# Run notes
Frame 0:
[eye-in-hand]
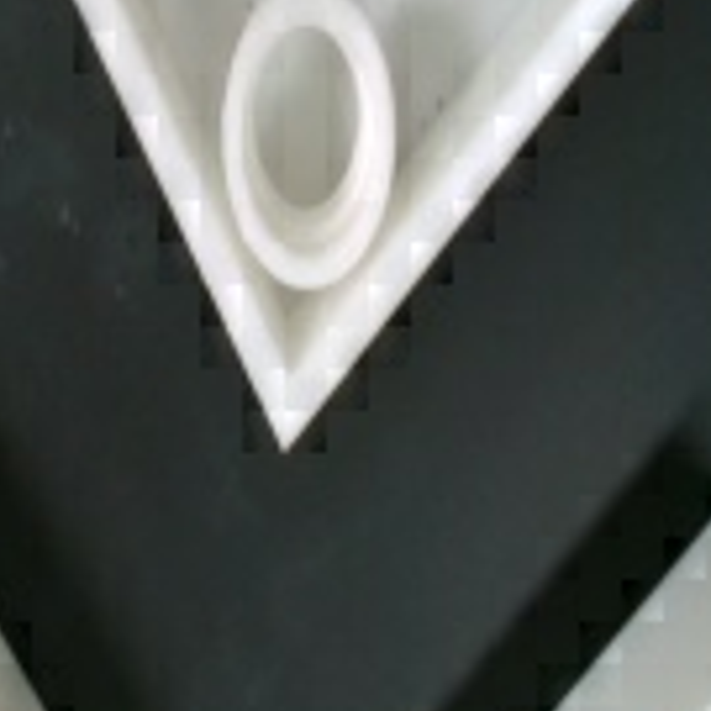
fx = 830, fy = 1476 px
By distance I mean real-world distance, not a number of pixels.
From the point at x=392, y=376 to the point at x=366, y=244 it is four centimetres.
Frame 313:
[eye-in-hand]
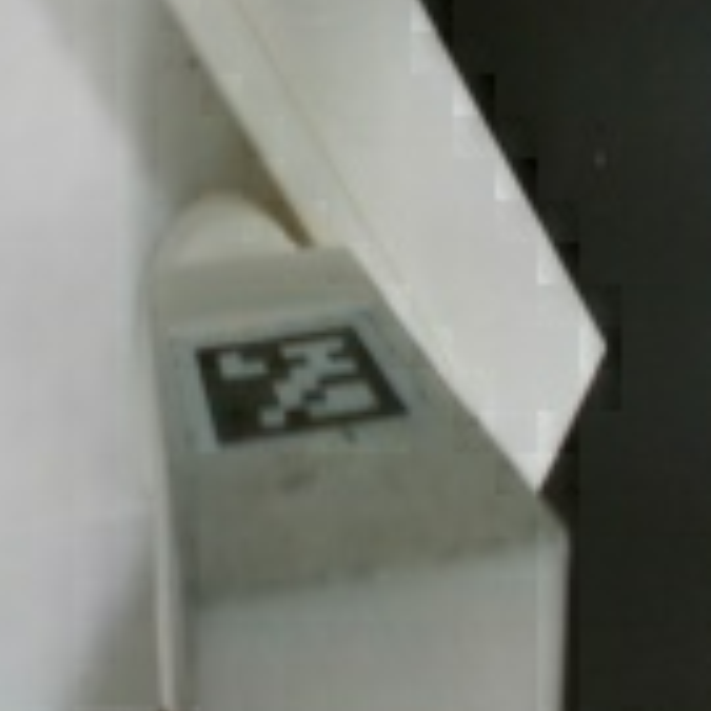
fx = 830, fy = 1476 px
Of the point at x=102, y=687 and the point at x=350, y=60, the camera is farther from the point at x=102, y=687.
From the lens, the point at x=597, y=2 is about seventeen centimetres away.
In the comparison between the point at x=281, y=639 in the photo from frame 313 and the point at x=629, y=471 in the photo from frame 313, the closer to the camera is the point at x=281, y=639 in the photo from frame 313.
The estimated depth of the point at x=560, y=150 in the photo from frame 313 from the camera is seventeen centimetres.
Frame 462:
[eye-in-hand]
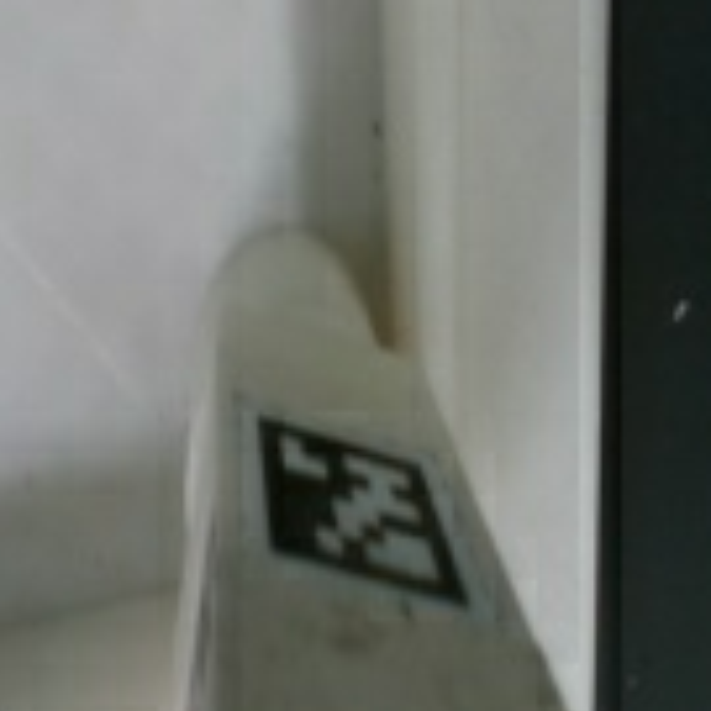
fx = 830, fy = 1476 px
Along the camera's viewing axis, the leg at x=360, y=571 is eight centimetres out.
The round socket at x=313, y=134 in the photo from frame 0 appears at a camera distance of eighteen centimetres.
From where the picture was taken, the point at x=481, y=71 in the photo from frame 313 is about seventeen centimetres away.
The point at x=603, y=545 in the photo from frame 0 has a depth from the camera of twenty-one centimetres.
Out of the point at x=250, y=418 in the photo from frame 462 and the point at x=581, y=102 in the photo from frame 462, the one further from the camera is the point at x=581, y=102 in the photo from frame 462.
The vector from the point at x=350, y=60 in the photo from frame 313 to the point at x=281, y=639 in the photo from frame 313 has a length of eight centimetres.
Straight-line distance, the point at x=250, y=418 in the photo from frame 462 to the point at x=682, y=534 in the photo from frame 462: ten centimetres.
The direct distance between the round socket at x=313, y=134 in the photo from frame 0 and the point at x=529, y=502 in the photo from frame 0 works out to seven centimetres.
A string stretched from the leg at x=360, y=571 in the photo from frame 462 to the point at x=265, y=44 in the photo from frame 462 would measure seven centimetres.
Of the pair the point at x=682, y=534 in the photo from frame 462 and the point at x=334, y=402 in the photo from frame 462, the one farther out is the point at x=682, y=534 in the photo from frame 462.
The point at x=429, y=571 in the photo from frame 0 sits twenty centimetres from the camera.
